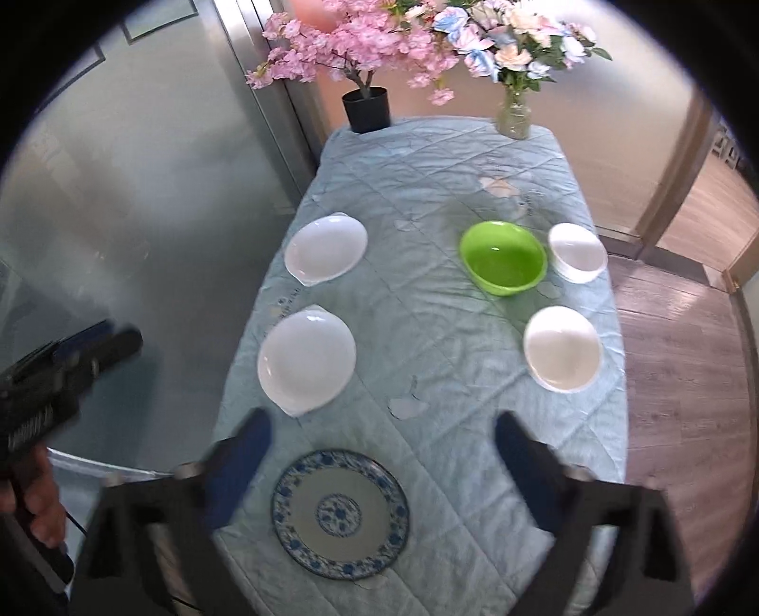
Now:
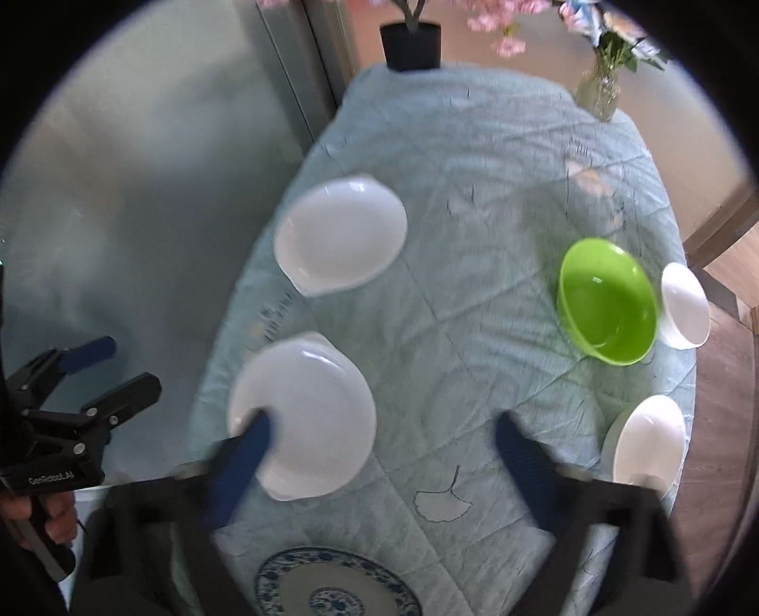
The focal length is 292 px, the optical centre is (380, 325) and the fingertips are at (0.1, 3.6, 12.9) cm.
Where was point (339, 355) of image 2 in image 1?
[331, 315]
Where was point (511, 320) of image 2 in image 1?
[439, 283]
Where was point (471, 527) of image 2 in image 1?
[432, 423]
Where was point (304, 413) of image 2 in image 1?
[308, 355]
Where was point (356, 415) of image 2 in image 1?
[342, 350]
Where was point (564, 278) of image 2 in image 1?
[465, 250]
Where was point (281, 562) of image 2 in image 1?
[293, 474]
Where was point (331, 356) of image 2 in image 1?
[325, 317]
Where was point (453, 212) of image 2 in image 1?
[397, 227]
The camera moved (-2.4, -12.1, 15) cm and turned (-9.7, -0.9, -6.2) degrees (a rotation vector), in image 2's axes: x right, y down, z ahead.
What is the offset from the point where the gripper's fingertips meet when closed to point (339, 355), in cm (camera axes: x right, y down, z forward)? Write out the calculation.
Same point in image 1: (331, 315)
Lens distortion: small
With the camera's turn undone = (331, 315) rotated by (9.7, 0.9, 6.2) degrees = (339, 260)
Disparity in y = 260 - 355 = -95 px
Pixels from centre = 260 - 325 = -65 px
Depth = (focal length * move down - pixels from centre * move ahead) / disparity = (292 * (-12.1) - (-65) * 15) / (-95) = (-3533.2 - (-975)) / (-95) = -2558.2 / (-95) = 26.9 cm
Right of the camera = (x - centre x) * depth / focal length = (339 - 380) * 26.9 / 292 = -3.8 cm
Down from the camera = (y - centre y) * depth / focal length = (355 - 325) * 26.9 / 292 = 2.8 cm
Offset = (right, down, depth) - fingertips = (-3.8, 2.8, 26.9) - (0.1, 3.6, 12.9) = (-3.9, -0.8, 14.0) cm
If I closed now, would that point be between the fingertips? no
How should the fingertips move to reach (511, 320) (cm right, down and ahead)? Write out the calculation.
Same point in image 1: (439, 283)
Lens distortion: small
With the camera's turn undone = (439, 283) rotated by (9.7, 0.9, 6.2) degrees = (453, 238)
Disparity in y = 238 - 320 = -82 px
Pixels from centre = 238 - 325 = -87 px
Depth = (focal length * move down - pixels from centre * move ahead) / disparity = (292 * (-12.1) - (-87) * 15) / (-82) = (-3533.2 - (-1305)) / (-82) = -2228.2 / (-82) = 27.2 cm
Right of the camera ≈ 13.2 cm
Down from the camera ≈ -0.5 cm
Offset = (right, down, depth) - fingertips = (13.2, -0.5, 27.2) - (0.1, 3.6, 12.9) = (13.1, -4.1, 14.3) cm
If I closed now, would that point be between the fingertips? no
